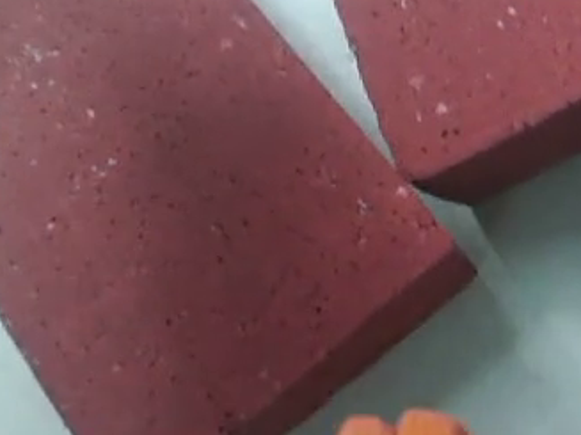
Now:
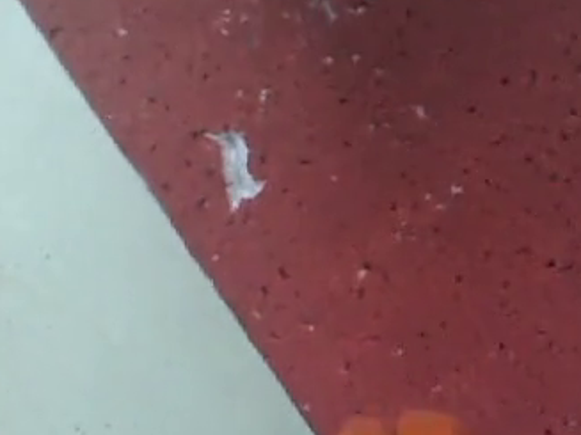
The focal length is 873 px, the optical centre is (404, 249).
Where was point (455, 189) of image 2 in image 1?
[111, 161]
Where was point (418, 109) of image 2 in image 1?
[83, 110]
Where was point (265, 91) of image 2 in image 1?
out of view
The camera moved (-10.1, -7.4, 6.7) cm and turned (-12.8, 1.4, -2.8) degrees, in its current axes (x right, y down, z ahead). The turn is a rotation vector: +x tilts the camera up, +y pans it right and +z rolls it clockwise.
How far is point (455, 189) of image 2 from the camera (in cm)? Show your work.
Same point in image 1: (111, 161)
Lens distortion: small
With the camera's turn undone = (111, 161) rotated by (12.8, -1.4, 2.8) degrees = (81, -62)
Parallax in x = 81 − 455 = -374 px
Pixels from centre = 81 − 404 = -323 px
Depth = (focal length × move right − pixels from centre × move ahead) / parallax = (873 × (-10.1) − (-323) × 6.7) / (-374) = (-8817.3 − (-2164.1)) / (-374) = -6653.2 / (-374) = 17.8 cm
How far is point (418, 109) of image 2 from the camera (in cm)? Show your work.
Same point in image 1: (83, 110)
Lens distortion: small
With the camera's turn undone = (83, 110) rotated by (12.8, -1.4, 2.8) degrees = (49, -121)
Parallax in x = 49 − 418 = -369 px
Pixels from centre = 49 − 404 = -355 px
Depth = (focal length × move right − pixels from centre × move ahead) / parallax = (873 × (-10.1) − (-355) × 6.7) / (-369) = (-8817.3 − (-2378.5)) / (-369) = -6438.8 / (-369) = 17.4 cm
